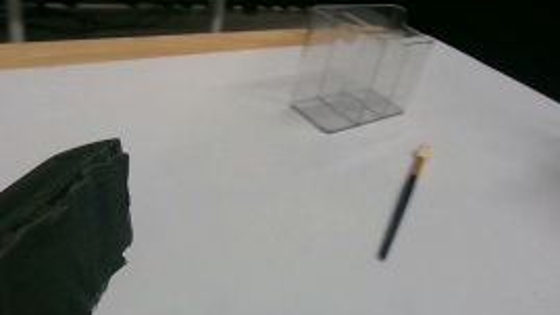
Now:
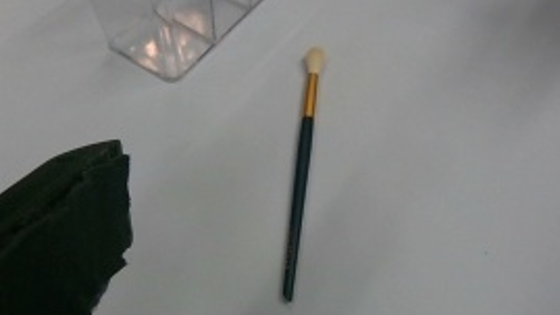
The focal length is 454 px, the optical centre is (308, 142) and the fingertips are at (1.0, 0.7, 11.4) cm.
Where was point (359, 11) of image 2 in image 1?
[456, 142]
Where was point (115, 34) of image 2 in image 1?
[298, 100]
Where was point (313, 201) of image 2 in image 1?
[408, 220]
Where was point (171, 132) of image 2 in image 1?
[319, 156]
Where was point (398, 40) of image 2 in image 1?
[482, 164]
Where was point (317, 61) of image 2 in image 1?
[424, 152]
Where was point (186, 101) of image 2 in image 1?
[332, 145]
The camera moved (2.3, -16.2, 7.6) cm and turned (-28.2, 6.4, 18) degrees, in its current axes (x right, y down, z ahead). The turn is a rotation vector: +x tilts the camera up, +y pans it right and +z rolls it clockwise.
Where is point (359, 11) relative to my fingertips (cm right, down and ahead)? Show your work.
In image 1: (456, 142)
Lens distortion: small
With the camera's turn undone = (456, 142) rotated by (28.2, -6.4, -18) degrees = (374, -141)
Parallax in y = -141 - 11 = -152 px
Pixels from centre = -141 - 142 = -283 px
Depth = (focal length × move down - pixels from centre × move ahead) / parallax = (454 × (-16.2) - (-283) × 7.6) / (-152) = (-7354.8 - (-2150.8)) / (-152) = -5204 / (-152) = 34.2 cm
Right of the camera = (x - centre x) × depth / focal length = (359 - 308) × 34.2 / 454 = 3.8 cm
Down from the camera = (y - centre y) × depth / focal length = (11 - 142) × 34.2 / 454 = -9.9 cm
From the fingertips = (right, down, depth) - fingertips = (3.8, -9.9, 34.2) - (1.0, 0.7, 11.4) = (2.8, -10.6, 22.8) cm
Would closing now pinch that exact spot? no
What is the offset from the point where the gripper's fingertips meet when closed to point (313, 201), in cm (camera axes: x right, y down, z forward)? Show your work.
In image 1: (408, 220)
Lens distortion: small
With the camera's turn undone = (408, 220) rotated by (28.2, -6.4, -18) degrees = (343, -34)
Parallax in y = -34 - 201 = -235 px
Pixels from centre = -34 - 142 = -176 px
Depth = (focal length × move down - pixels from centre × move ahead) / parallax = (454 × (-16.2) - (-176) × 7.6) / (-235) = (-7354.8 - (-1337.6)) / (-235) = -6017.2 / (-235) = 25.6 cm
Right of the camera = (x - centre x) × depth / focal length = (313 - 308) × 25.6 / 454 = 0.3 cm
Down from the camera = (y - centre y) × depth / focal length = (201 - 142) × 25.6 / 454 = 3.3 cm
From the fingertips = (right, down, depth) - fingertips = (0.3, 3.3, 25.6) - (1.0, 0.7, 11.4) = (-0.7, 2.6, 14.2) cm
Would closing now pinch that exact spot? no
